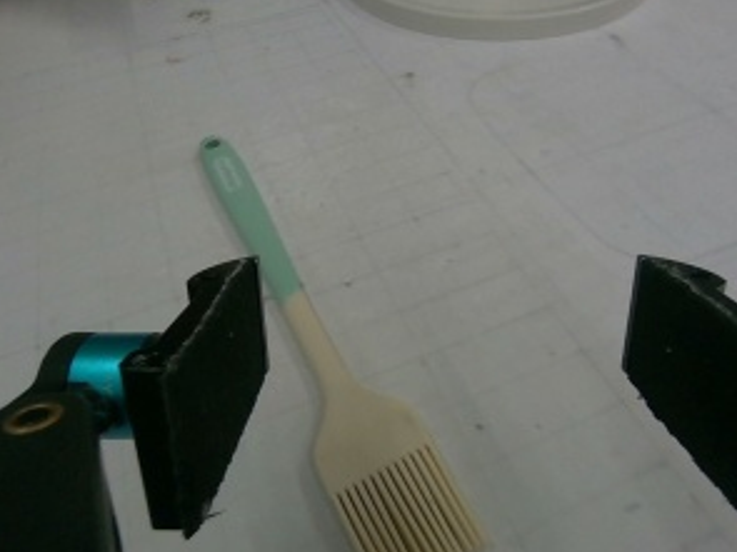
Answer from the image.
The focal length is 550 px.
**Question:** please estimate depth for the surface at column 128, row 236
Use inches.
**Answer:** Its depth is about 8.7 in.

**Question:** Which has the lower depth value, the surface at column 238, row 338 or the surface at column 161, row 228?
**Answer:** The surface at column 238, row 338, I think.

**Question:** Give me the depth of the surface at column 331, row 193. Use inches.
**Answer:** 8.9 in from the camera.

